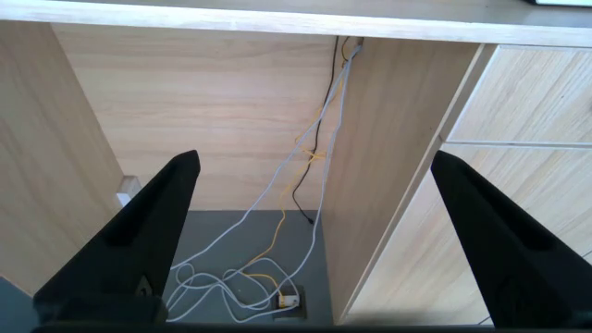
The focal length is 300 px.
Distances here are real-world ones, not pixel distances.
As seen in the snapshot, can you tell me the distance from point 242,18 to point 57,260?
0.826m

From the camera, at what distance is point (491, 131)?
0.376m

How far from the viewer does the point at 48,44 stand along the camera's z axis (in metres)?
0.718

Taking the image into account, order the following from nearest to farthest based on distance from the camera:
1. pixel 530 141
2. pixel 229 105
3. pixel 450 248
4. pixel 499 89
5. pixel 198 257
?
pixel 499 89 → pixel 530 141 → pixel 450 248 → pixel 229 105 → pixel 198 257

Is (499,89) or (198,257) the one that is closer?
(499,89)

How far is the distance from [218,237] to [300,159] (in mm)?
430

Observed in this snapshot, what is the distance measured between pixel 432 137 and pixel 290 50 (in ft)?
1.671

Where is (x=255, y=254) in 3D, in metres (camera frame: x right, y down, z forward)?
(-0.152, 0.281, 1.130)

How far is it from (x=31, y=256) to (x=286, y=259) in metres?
0.710

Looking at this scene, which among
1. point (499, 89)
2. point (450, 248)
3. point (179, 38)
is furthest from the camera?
point (179, 38)

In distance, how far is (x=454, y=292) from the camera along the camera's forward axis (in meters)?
0.749

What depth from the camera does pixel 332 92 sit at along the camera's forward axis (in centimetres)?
85.4

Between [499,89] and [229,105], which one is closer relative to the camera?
[499,89]

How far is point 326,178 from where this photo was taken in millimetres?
1125

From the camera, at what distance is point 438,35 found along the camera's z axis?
0.284 metres

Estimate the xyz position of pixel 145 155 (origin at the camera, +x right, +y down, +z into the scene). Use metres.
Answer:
(-0.503, -0.071, 1.025)

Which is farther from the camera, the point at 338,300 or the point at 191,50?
the point at 338,300

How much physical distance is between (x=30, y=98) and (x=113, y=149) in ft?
1.082

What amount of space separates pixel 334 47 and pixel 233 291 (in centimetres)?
82.4

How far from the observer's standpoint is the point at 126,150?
100.5 centimetres

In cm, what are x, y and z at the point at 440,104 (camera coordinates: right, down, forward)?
(17.6, -9.0, 38.5)

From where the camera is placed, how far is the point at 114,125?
932 mm

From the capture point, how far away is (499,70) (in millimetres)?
316
